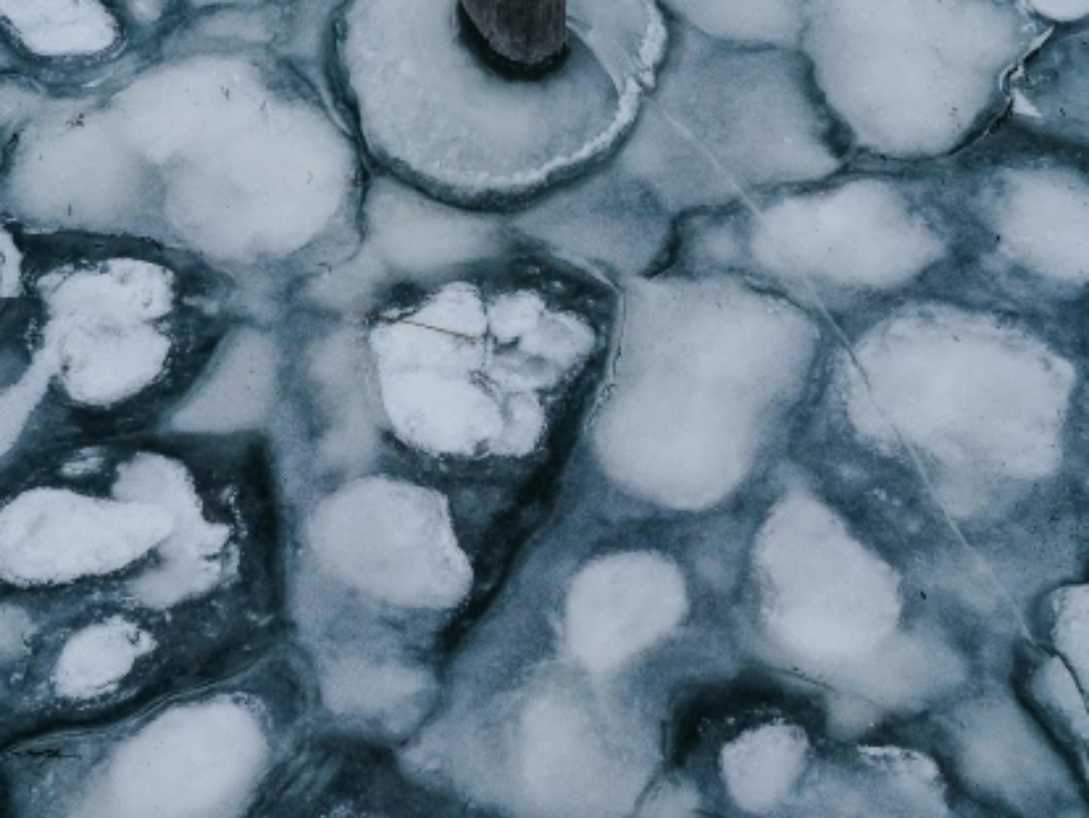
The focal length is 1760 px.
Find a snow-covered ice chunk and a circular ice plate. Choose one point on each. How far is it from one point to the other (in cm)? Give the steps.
Snow-covered ice chunk: at (188, 164), depth ≈ 450.3 cm
Circular ice plate: at (482, 103), depth ≈ 445.3 cm
Offset across the image ≈ 76.7 cm
Depth offset = 450.3 − 445.3 = 5.0 cm
Total distance = √(offset across the image² + depth offset²) = √(76.7² + 5.0²) = 76.9 cm
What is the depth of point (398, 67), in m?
4.524
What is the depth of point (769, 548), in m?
3.933
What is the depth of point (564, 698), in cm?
375.8
